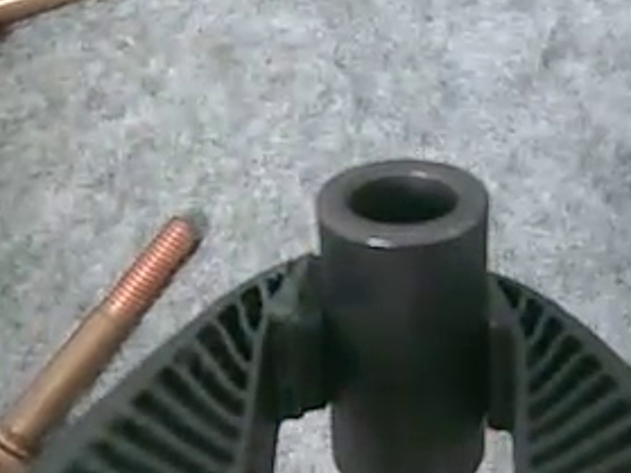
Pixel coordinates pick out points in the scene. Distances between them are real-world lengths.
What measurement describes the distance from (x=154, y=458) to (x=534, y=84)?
17.4cm

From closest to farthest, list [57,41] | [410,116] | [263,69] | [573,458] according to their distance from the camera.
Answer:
[573,458] < [410,116] < [263,69] < [57,41]

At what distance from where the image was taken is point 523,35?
253 mm

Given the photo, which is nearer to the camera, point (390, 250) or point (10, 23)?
point (390, 250)

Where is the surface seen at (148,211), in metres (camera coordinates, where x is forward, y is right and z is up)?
(0.281, -0.044, 0.007)

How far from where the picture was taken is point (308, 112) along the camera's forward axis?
0.27 metres

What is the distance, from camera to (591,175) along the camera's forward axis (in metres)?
0.24

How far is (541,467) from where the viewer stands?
97mm

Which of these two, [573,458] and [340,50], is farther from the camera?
[340,50]

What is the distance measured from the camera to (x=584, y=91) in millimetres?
242

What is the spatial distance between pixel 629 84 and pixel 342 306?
0.478 ft

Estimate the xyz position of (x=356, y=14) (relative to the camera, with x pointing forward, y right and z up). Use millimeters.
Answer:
(274, 11, 60)

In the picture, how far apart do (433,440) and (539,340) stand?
20 mm

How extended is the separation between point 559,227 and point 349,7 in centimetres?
8.7

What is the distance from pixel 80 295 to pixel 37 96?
65mm

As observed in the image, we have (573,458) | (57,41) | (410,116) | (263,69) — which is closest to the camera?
(573,458)

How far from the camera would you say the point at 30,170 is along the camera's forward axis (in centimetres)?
30.0

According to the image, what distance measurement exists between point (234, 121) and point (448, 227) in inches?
6.73

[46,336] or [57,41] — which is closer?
[46,336]

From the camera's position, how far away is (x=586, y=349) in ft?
0.36

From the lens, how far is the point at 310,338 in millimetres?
123

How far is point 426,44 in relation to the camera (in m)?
0.26

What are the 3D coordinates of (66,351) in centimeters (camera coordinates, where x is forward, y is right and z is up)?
(26.6, -6.0, -2.7)
